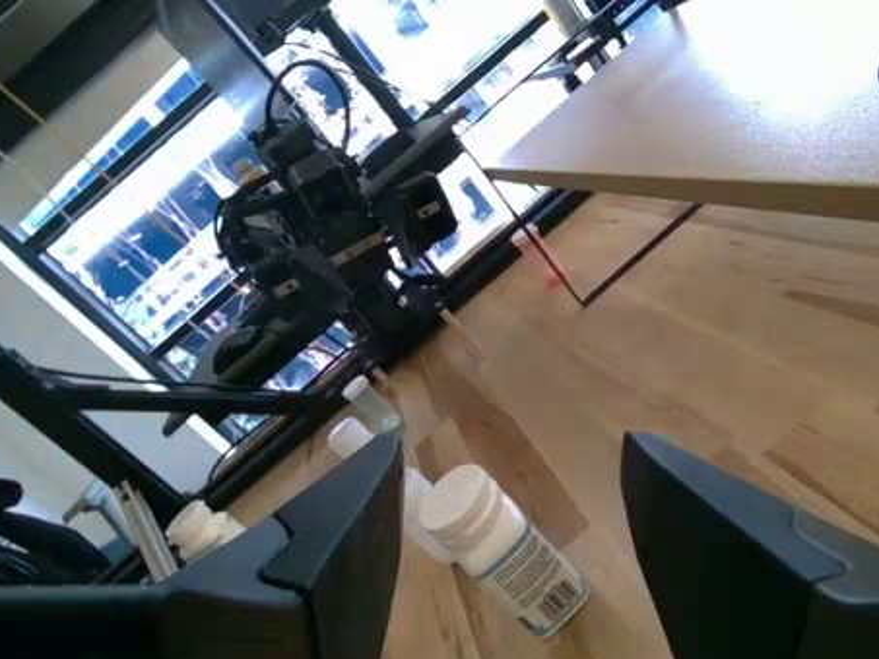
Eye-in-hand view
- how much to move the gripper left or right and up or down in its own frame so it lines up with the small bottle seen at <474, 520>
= Left by 0.2 in, then down by 4.5 in
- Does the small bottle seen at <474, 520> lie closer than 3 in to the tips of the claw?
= No
